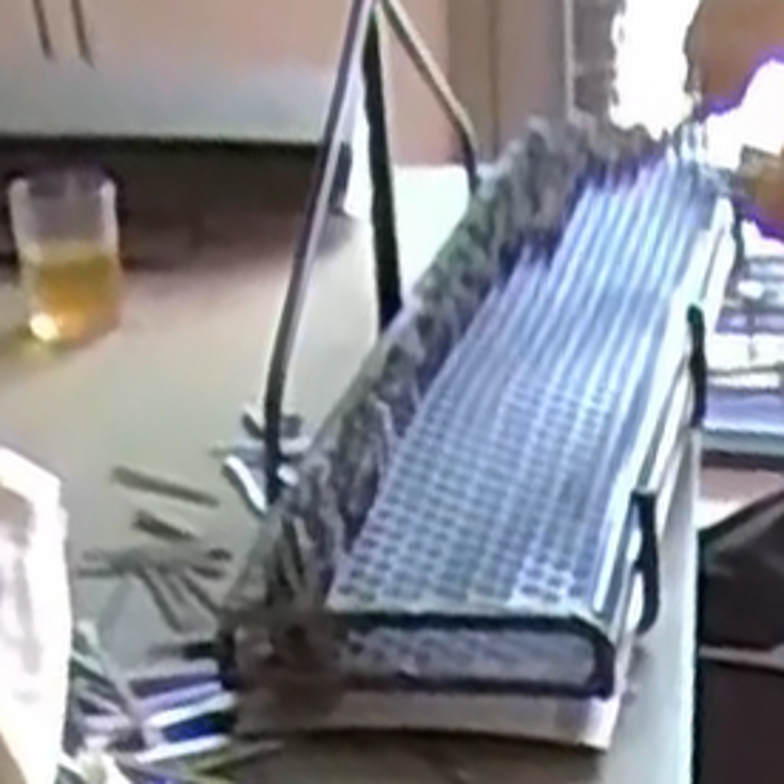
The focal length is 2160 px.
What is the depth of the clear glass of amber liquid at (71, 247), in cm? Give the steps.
Edge pixels: (58, 169), (77, 344)
Physical size: about 10.1 cm
Apparent size = sqrt((77 - 58)^2 + (344 - 169)^2) = 176 px
Depth = focal length * physical size / apparent size = 2160 * 10.1 / 176 = 124.0 cm
